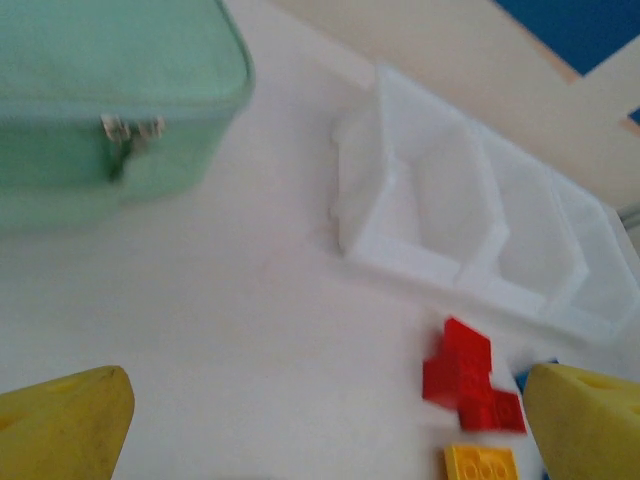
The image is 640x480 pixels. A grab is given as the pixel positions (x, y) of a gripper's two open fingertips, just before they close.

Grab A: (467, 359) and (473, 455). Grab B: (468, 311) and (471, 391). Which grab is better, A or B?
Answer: A

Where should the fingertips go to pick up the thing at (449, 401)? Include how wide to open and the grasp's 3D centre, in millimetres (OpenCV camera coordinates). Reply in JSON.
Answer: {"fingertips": [[445, 345], [450, 429]], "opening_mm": 64, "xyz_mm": [98, 113, 303]}

